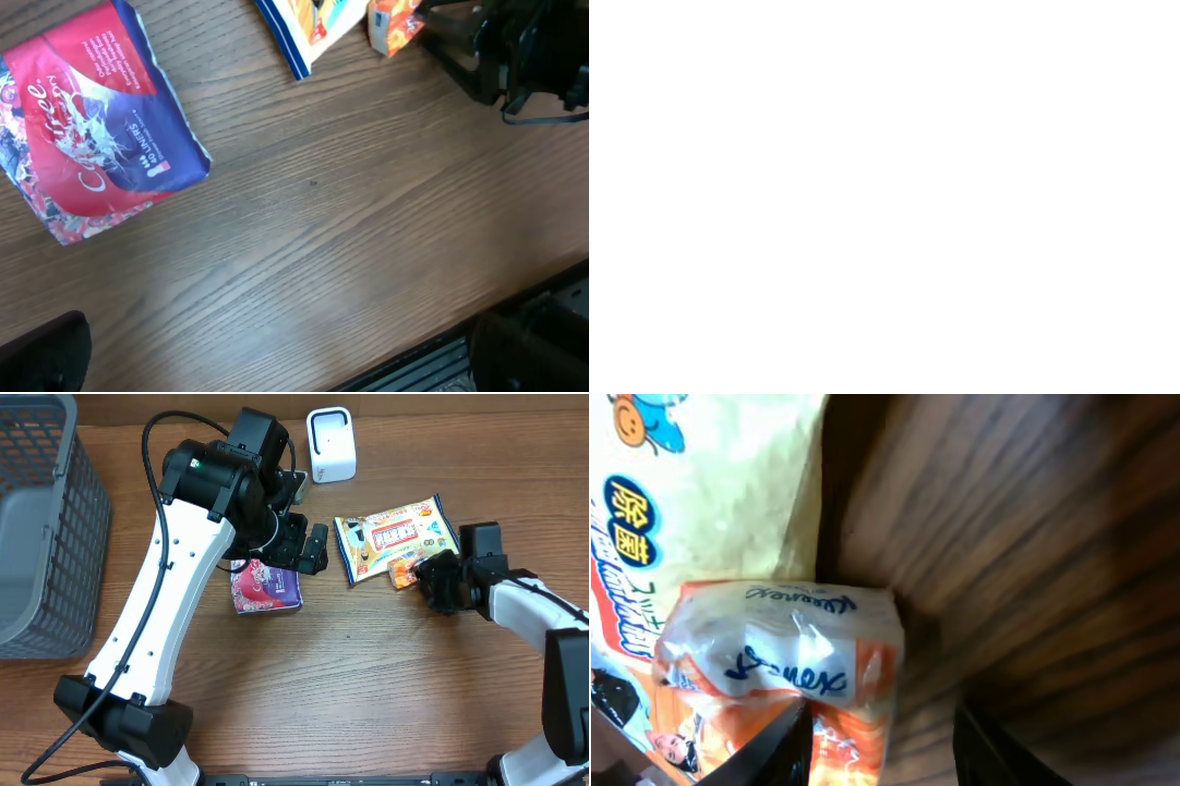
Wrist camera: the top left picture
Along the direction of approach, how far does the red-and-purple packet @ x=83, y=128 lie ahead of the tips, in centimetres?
~16.2 centimetres
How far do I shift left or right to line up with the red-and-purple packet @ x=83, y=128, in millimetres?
left: 124 millimetres
